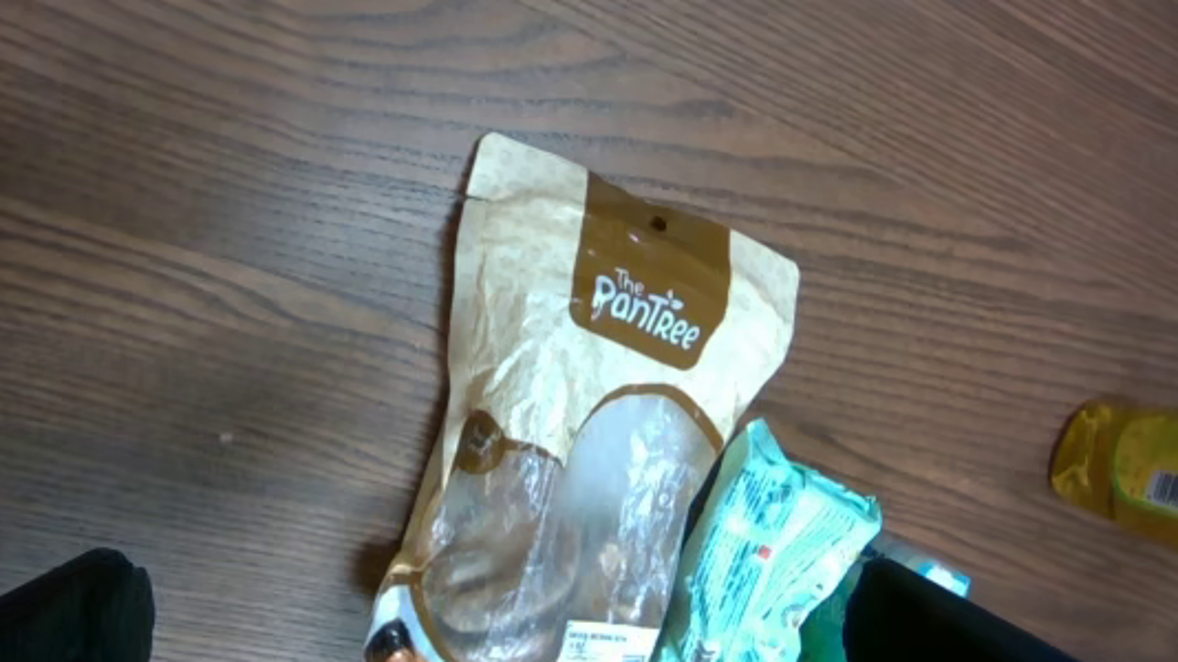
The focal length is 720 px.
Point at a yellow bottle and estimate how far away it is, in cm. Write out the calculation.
Position in the image: (1119, 473)
Opposite edges: (1118, 522), (1138, 407)
Size in the image = √((1138 - 1118)² + (522 - 407)²) = 117 px
Actual size ≈ 6.1 cm
Distance = focal length × actual size / size in the image = 720 × 6.1 / 117 = 37.5 cm
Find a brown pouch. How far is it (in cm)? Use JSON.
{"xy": [620, 303], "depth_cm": 26.2}
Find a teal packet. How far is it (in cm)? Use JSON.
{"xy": [782, 535], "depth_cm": 29.6}
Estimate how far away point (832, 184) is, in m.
0.318
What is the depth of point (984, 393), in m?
0.363
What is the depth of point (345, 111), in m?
0.253
